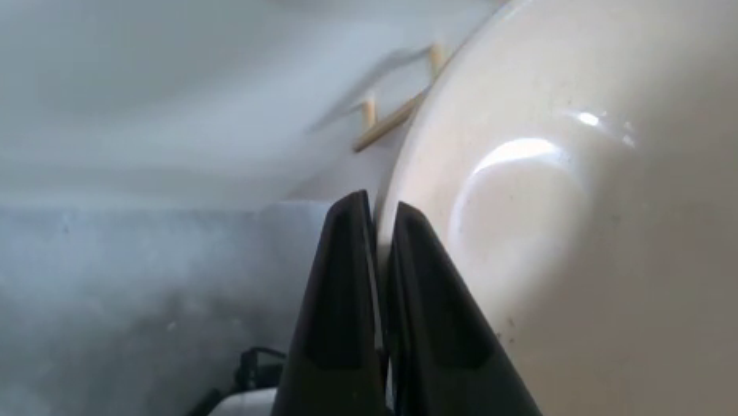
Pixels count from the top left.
Prompt: Determine the distance from the spot at (x=140, y=342) to the deep cream bowl at (x=641, y=216).
Options: 7.4 inches | 15.4 inches | 32.4 inches
Response: 32.4 inches

Prompt: Give me the depth of the spot at (x=226, y=380).
Options: 34.3 inches | 130.3 inches | 254.2 inches | 66.8 inches
Response: 34.3 inches

Prompt: Straight-line distance, the spot at (x=259, y=119) to the spot at (x=226, y=380)?
Options: 25.1 inches | 119.6 inches | 54.8 inches
Response: 25.1 inches

Prompt: Which one is farther, camera-wise: the spot at (x=259, y=119) or the deep cream bowl at (x=641, y=216)?
Options: the deep cream bowl at (x=641, y=216) | the spot at (x=259, y=119)
Response: the spot at (x=259, y=119)

Prompt: What's the depth to the spot at (x=151, y=329)?
Options: 32.6 inches | 66.5 inches
Response: 32.6 inches

